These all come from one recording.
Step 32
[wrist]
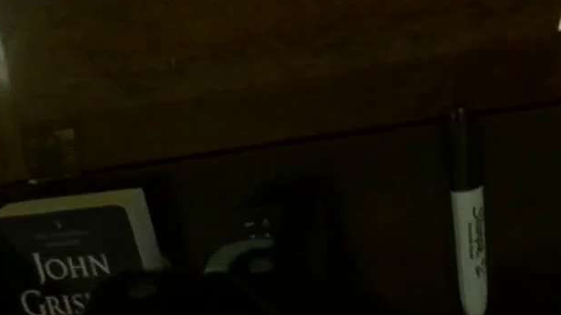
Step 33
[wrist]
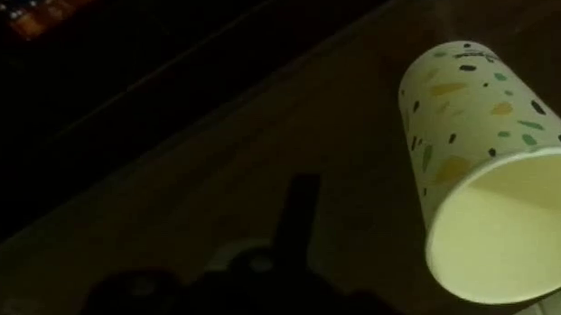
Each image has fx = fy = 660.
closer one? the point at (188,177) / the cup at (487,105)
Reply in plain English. The closer one is the cup at (487,105).
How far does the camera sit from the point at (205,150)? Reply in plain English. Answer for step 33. 35.7 cm or so.
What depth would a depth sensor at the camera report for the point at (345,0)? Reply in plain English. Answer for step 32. I'd estimate 39.5 cm.
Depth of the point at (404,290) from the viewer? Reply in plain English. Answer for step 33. Its depth is about 44.8 cm.
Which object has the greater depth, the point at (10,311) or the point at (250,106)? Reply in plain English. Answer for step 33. Looks like the point at (10,311).
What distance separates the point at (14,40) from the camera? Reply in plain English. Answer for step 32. That's 49.1 cm.
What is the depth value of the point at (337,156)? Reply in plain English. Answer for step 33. 36.8 cm, roughly.
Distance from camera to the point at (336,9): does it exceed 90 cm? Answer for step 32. no
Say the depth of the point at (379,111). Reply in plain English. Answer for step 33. Close to 35.2 cm.
